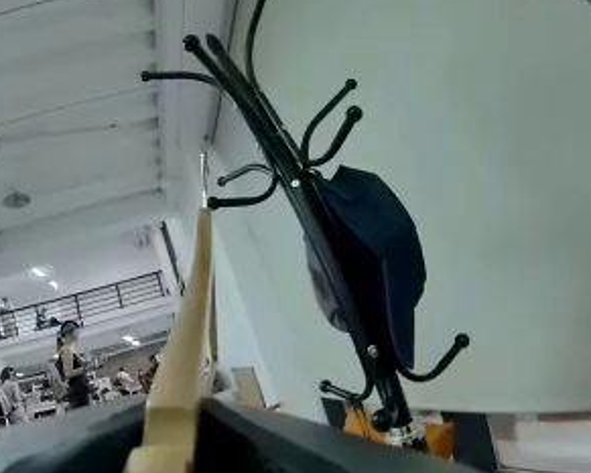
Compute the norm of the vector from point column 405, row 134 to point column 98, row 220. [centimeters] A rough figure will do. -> roughly 280 centimeters
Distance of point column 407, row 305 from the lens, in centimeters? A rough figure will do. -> Somewhere near 38 centimeters.
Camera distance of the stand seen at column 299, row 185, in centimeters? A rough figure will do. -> Maybe 45 centimeters.
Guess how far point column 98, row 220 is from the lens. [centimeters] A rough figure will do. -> Depth: 257 centimeters.
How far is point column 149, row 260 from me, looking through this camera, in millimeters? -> Estimated at 3274 millimeters.
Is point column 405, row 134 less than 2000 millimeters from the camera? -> yes
